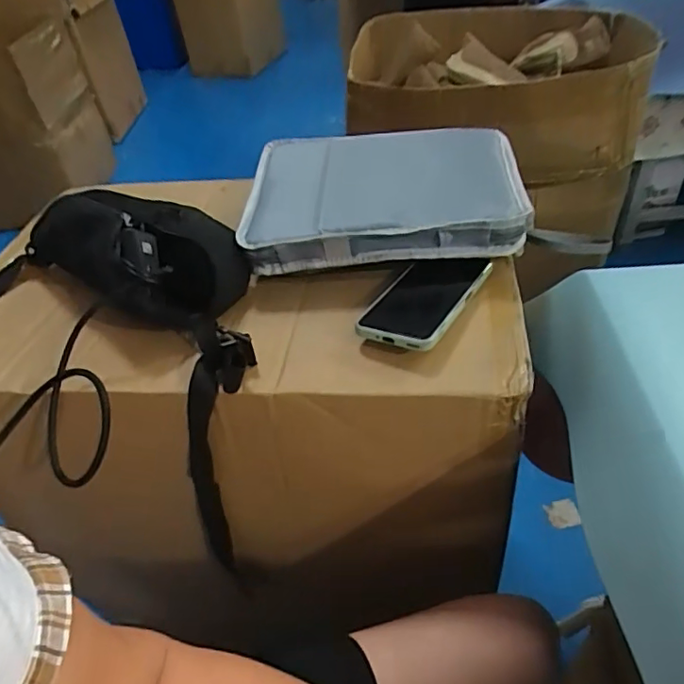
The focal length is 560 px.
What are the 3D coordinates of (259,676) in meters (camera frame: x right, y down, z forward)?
(-0.046, 0.188, 0.308)

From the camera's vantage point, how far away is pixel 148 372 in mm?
506

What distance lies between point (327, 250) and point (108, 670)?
392 mm

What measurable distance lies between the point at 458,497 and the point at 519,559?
628mm

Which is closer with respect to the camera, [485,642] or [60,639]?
[60,639]

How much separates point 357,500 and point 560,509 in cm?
73.9

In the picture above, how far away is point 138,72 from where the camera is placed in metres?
2.579

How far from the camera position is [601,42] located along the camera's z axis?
107.0 centimetres

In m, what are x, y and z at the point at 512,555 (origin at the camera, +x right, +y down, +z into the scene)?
(0.331, 0.413, 1.054)

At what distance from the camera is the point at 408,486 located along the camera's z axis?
519 mm

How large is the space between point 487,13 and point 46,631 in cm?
139.3

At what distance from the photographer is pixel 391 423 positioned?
18.76 inches

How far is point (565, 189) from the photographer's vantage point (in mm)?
1113

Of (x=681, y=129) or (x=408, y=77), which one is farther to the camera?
(x=681, y=129)

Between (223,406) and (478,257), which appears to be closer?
(223,406)

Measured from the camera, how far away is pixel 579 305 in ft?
1.654

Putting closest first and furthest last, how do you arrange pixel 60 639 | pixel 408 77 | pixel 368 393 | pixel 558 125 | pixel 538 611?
pixel 60 639 < pixel 368 393 < pixel 538 611 < pixel 558 125 < pixel 408 77

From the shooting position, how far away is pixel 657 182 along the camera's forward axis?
1.519m

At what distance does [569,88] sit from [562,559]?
0.867m

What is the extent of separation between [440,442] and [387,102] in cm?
79.8

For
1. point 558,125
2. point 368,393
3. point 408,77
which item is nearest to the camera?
point 368,393

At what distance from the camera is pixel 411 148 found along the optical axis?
2.151 feet

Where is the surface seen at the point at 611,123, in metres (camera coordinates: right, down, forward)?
(0.486, -0.393, 1.000)
